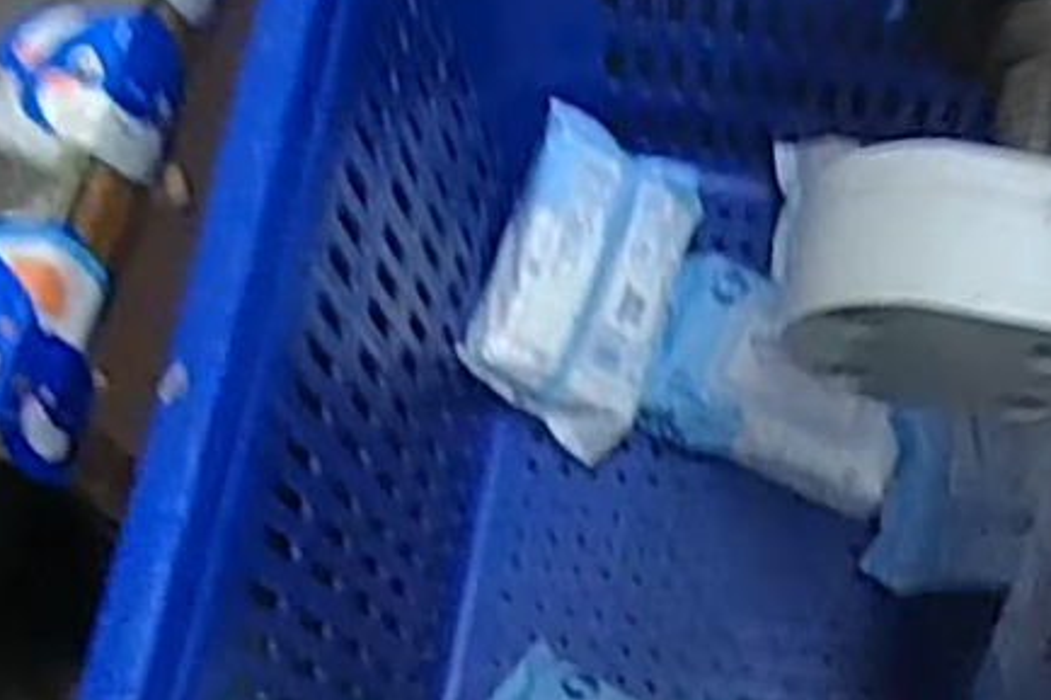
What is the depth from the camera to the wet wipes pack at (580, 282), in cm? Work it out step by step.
Opposite edges: (680, 163), (569, 455)
Actual size across the line of sight ≈ 17.8 cm
Apparent size = √((680 − 569)² + (455 − 163)²) = 312 px
Focal length ≈ 1580 px
Distance = focal length × actual size / apparent size = 1580 × 17.8 / 312 = 90.1 cm
